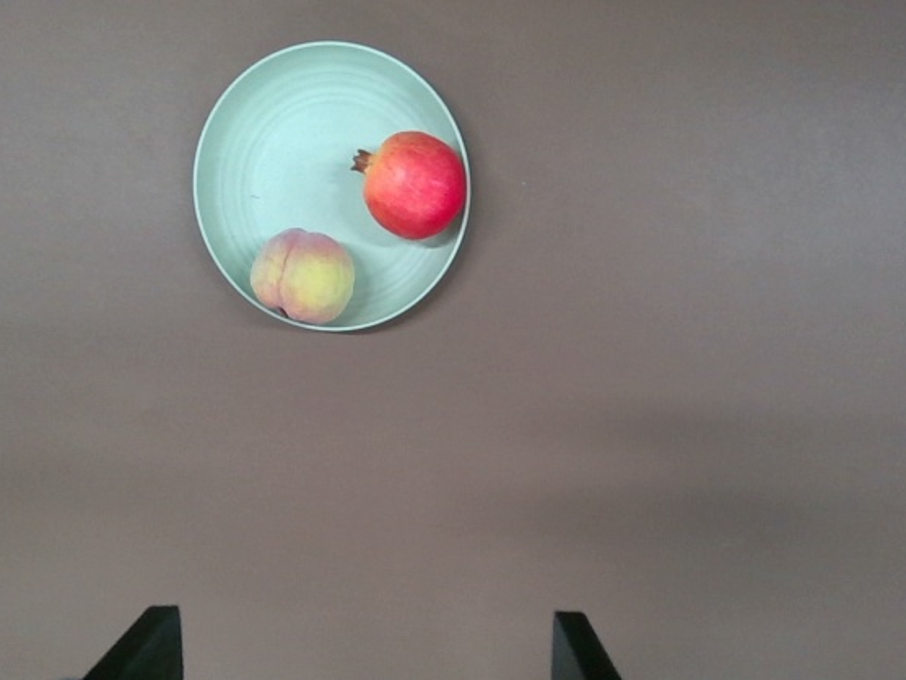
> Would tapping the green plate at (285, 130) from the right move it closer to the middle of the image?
no
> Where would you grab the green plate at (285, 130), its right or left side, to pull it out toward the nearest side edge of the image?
left
